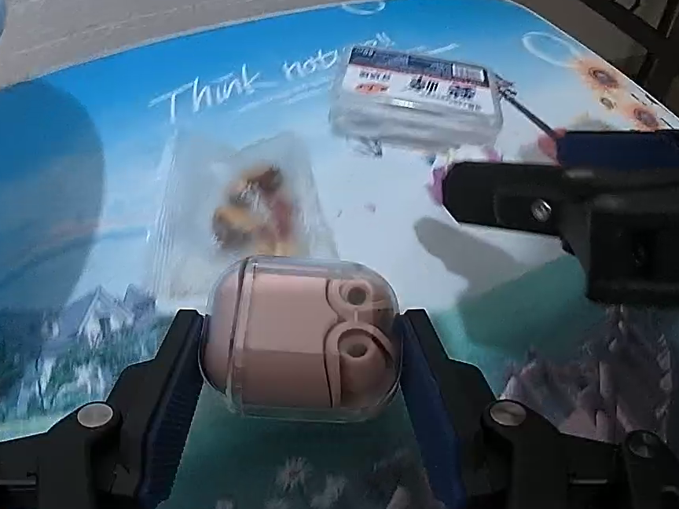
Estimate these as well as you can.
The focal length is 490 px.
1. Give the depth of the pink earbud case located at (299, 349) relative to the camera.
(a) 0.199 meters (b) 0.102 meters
(b) 0.102 meters
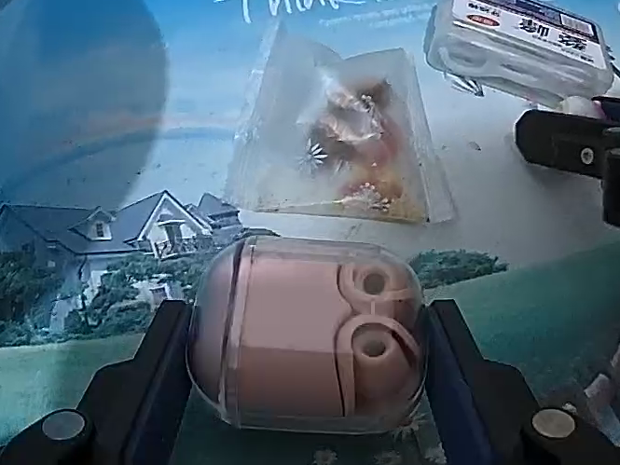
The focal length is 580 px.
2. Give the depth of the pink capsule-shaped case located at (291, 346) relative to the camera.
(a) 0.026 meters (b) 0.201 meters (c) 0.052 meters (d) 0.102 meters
(d) 0.102 meters
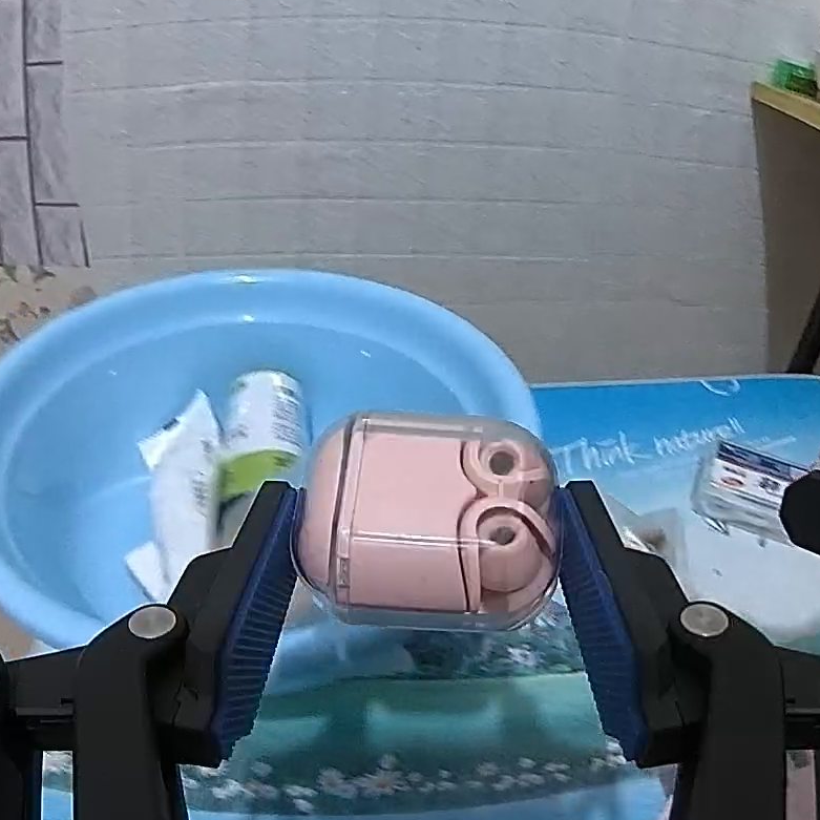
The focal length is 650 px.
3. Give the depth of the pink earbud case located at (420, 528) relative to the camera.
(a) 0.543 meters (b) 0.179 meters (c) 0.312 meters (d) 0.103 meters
(d) 0.103 meters
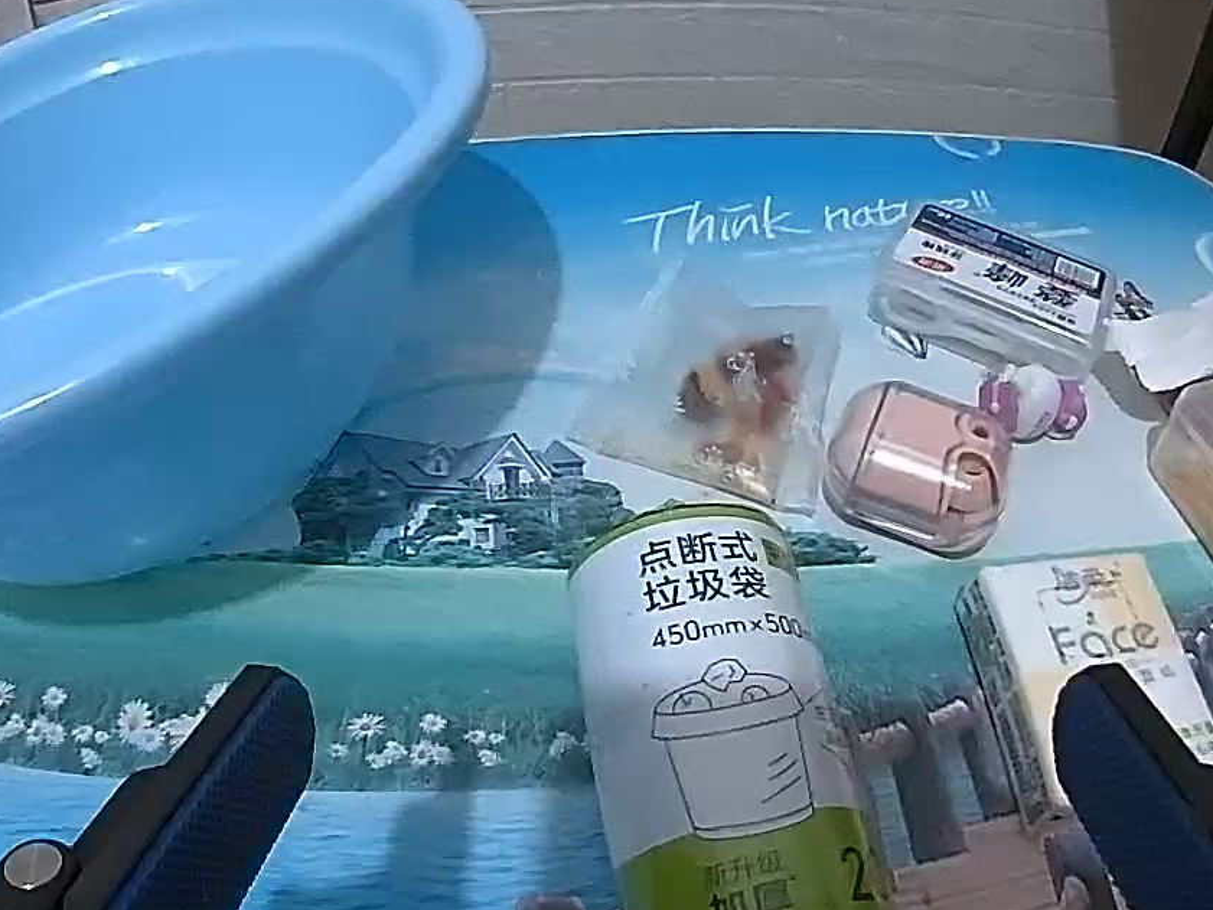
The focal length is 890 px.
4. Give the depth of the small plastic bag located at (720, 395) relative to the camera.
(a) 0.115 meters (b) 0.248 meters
(b) 0.248 meters
